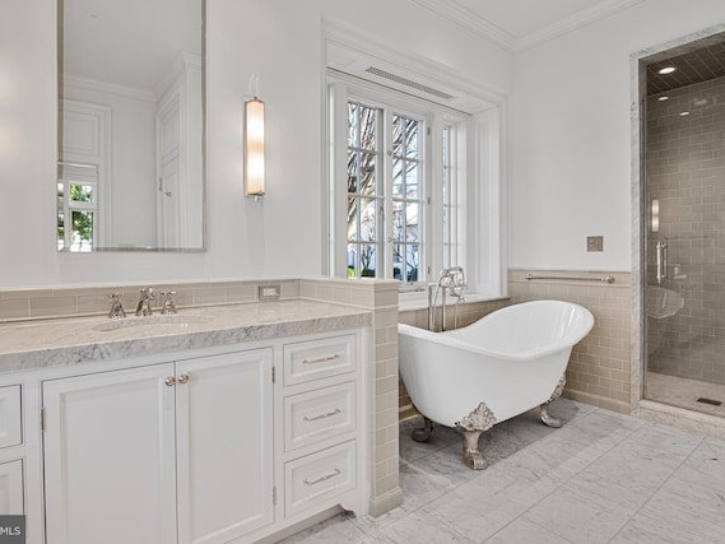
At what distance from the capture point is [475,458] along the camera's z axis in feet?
7.45

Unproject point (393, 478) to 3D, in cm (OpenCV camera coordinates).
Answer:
(13, 92, 190)

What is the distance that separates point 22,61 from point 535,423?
333 centimetres

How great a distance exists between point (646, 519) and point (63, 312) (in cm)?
256

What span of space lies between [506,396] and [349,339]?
1.08m

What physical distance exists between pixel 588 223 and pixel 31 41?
11.4 ft

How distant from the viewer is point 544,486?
210cm

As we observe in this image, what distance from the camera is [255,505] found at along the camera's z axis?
1531 mm

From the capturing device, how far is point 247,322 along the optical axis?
60.2 inches

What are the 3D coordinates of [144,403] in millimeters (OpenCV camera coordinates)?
(-673, 405, 1287)

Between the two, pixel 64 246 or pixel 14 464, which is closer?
pixel 14 464

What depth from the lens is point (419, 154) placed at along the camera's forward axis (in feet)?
11.7

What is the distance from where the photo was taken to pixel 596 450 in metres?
2.51

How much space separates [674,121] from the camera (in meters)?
3.21

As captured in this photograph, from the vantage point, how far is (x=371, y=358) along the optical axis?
1.81 meters

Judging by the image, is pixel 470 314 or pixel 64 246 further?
pixel 470 314

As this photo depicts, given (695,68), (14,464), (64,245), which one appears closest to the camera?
(14,464)

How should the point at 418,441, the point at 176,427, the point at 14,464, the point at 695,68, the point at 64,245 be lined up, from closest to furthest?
the point at 14,464 < the point at 176,427 < the point at 64,245 < the point at 418,441 < the point at 695,68

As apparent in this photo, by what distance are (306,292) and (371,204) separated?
1191 mm

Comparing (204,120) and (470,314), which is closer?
(204,120)

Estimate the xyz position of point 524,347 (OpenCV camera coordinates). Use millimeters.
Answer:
(1161, 542, 3119)

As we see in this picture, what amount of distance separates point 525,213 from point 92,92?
316 centimetres

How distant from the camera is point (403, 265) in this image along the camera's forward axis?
3434 millimetres
